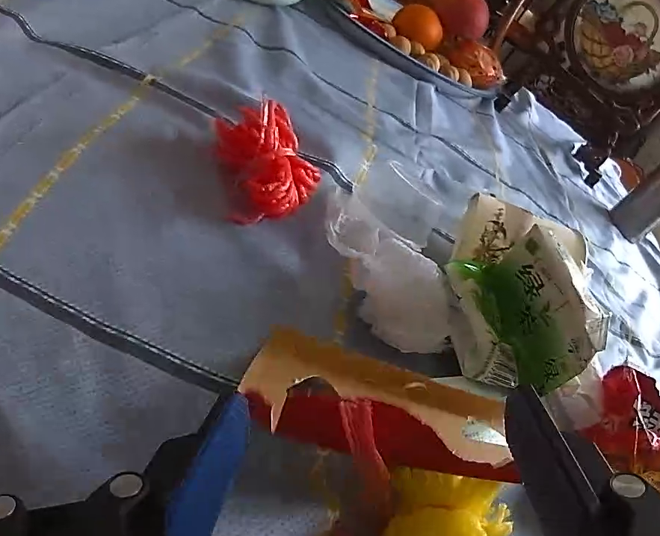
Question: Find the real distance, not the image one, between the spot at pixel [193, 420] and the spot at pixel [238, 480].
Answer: About 2.8cm, straight-line.

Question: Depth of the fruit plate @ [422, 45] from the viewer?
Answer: Close to 54.7cm.

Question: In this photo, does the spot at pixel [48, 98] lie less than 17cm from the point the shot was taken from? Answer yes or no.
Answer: no

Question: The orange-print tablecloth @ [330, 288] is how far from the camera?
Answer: I can't spot any orange-print tablecloth.

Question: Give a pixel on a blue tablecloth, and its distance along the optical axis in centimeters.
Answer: [4, 217], 16.2cm

